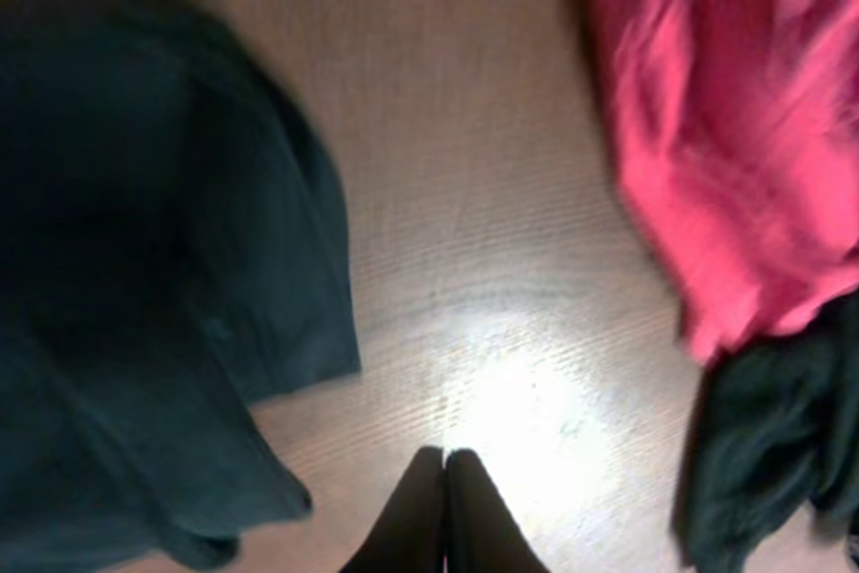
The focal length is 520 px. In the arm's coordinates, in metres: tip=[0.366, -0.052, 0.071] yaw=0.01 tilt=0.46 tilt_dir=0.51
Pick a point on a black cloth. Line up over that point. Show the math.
Black cloth: at (155, 341)
Going straight down, the gripper lands at: (352, 352)
Gap right in the picture ≈ -0.051 m
Gap up in the picture ≈ 0.018 m
Picture right, in the arm's axes = (cos(yaw), sin(yaw)) = (cos(0.01), sin(0.01)) = (1.000, 0.010)
Picture up, in the arm's axes = (-sin(yaw), cos(yaw)) = (-0.010, 1.000)
Move = gap right · picture right + gap up · picture up = -0.051 · (1.000, 0.010) + 0.018 · (-0.010, 1.000) = (-0.051, 0.017) m
Goal = tip + move = (0.366, -0.052) + (-0.051, 0.017) = (0.315, -0.035) m
Distance to move = √((-0.051)² + 0.017²) = 0.054 m
Already lined up (within 0.02 m)? 0.054 ≥ 0.02, so no
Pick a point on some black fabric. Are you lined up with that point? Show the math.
Black fabric: at (808, 427)
Going straight down, the gripper lands at: (352, 352)
Gap right in the picture ≈ 0.215 m
Gap up in the picture ≈ -0.063 m
Picture right, in the arm's axes = (cos(yaw), sin(yaw)) = (cos(0.01), sin(0.01)) = (1.000, 0.010)
Picture up, in the arm's axes = (-sin(yaw), cos(yaw)) = (-0.010, 1.000)
Move = gap right · picture right + gap up · picture up = 0.215 · (1.000, 0.010) + (-0.063) · (-0.010, 1.000) = (0.216, -0.061) m
Goal = tip + move = (0.366, -0.052) + (0.216, -0.061) = (0.582, -0.113) m
Distance to move = √(0.216² + (-0.061)²) = 0.224 m
Lined up (within 0.02 m)? 0.224 ≥ 0.02, so no
